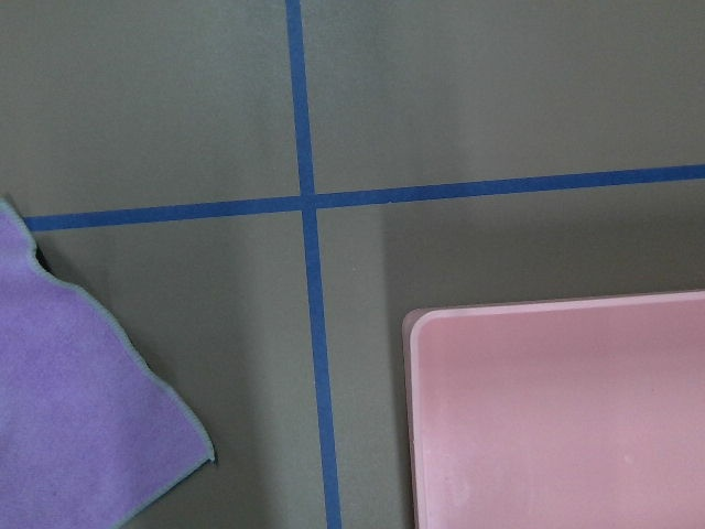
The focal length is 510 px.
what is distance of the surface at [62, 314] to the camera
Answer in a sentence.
The depth of the surface at [62, 314] is 34.4 centimeters.
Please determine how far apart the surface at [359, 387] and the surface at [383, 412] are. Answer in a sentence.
A string stretched from the surface at [359, 387] to the surface at [383, 412] would measure 2.5 centimeters.
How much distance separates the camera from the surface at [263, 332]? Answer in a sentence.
The distance between the camera and the surface at [263, 332] comes out to 35.3 centimeters.
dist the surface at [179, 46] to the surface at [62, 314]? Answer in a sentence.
The segment joining the surface at [179, 46] and the surface at [62, 314] has a length of 19.9 centimeters.
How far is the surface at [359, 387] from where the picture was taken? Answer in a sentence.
From the viewpoint of this photo, the surface at [359, 387] is 35.5 centimeters away.
